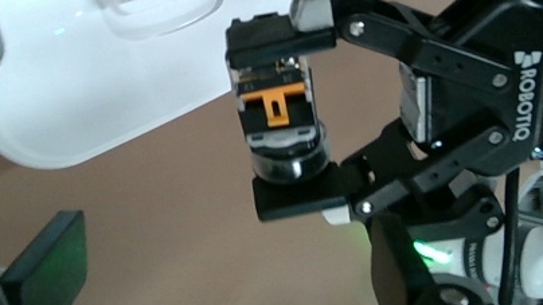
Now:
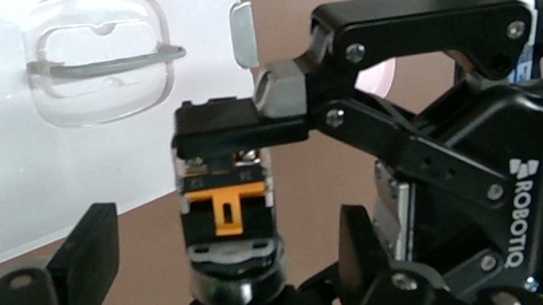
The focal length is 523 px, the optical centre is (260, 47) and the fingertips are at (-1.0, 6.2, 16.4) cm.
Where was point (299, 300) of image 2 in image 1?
[340, 172]
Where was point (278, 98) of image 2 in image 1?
[309, 15]
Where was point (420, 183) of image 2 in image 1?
[434, 76]
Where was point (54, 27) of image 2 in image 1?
out of view
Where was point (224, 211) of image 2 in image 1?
[272, 107]
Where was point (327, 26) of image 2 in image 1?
out of view
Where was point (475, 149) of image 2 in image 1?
[482, 46]
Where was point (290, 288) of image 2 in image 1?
[333, 164]
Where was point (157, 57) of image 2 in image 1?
out of view
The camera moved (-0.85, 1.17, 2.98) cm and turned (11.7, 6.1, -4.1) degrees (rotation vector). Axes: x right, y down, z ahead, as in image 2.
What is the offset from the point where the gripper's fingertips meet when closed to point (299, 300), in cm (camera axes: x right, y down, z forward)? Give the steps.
In image 1: (340, 172)
Lens distortion: small
With the camera's turn undone = (340, 172) rotated by (-11.7, -6.1, 4.1) degrees = (274, 294)
Shift in x = 274 − 299 = -25 px
Pixels from centre = 274 − 260 = 14 px
Depth = (focal length × move right − pixels from centre × move ahead) ÷ shift = (523 × (-0.85) − 14 × 2.98) ÷ (-25) = (-444.55 − 41.72) ÷ (-25) = -486.27 ÷ (-25) = 19.5 cm
Right of the camera = (x − centre x) × depth ÷ focal length = (299 − 260) × 19.5 ÷ 523 = 1.5 cm
Down from the camera = (y − centre y) × depth ÷ focal length = (300 − 47) × 19.5 ÷ 523 = 9.4 cm
Offset = (right, down, depth) − fingertips = (1.5, 9.4, 19.5) − (-1.0, 6.2, 16.4) = (2.5, 3.2, 3.1) cm
If I closed now, would that point be between the fingertips? no
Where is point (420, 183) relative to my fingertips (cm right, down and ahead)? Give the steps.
In image 1: (434, 76)
Lens distortion: small
With the camera's turn undone = (434, 76) rotated by (-11.7, -6.1, 4.1) degrees = (372, 194)
Shift in x = 372 − 420 = -48 px
Pixels from centre = 372 − 260 = 112 px
Depth = (focal length × move right − pixels from centre × move ahead) ÷ shift = (523 × (-0.85) − 112 × 2.98) ÷ (-48) = (-444.55 − 333.76) ÷ (-48) = -778.31 ÷ (-48) = 16.2 cm
Right of the camera = (x − centre x) × depth ÷ focal length = (420 − 260) × 16.2 ÷ 523 = 5.0 cm
Down from the camera = (y − centre y) × depth ÷ focal length = (183 − 47) × 16.2 ÷ 523 = 4.2 cm
Offset = (right, down, depth) − fingertips = (5.0, 4.2, 16.2) − (-1.0, 6.2, 16.4) = (6.0, -2.0, -0.2) cm
If I closed now, would that point be between the fingertips? no
